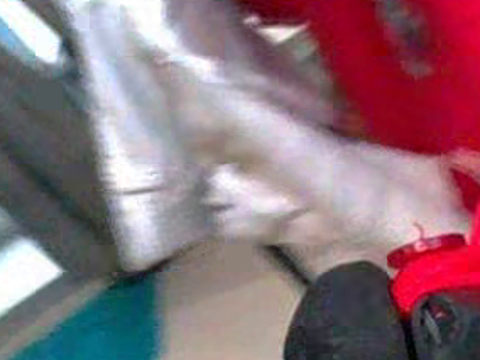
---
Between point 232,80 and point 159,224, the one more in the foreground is point 232,80.
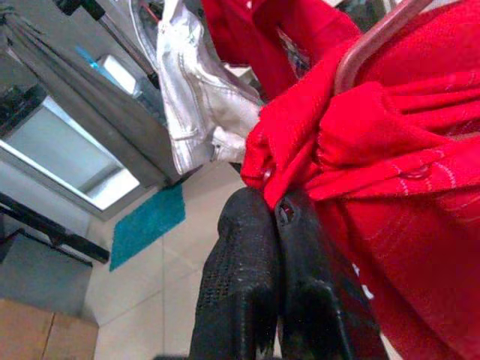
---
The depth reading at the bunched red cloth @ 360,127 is 7.9 centimeters.
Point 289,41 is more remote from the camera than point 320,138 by 37.8 centimeters.
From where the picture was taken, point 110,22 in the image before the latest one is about 44.7 centimeters away.
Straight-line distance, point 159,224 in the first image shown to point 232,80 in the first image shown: 16.6 centimeters.
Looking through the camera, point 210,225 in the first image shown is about 60.4 centimeters away.
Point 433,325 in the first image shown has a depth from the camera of 7.4 centimeters.
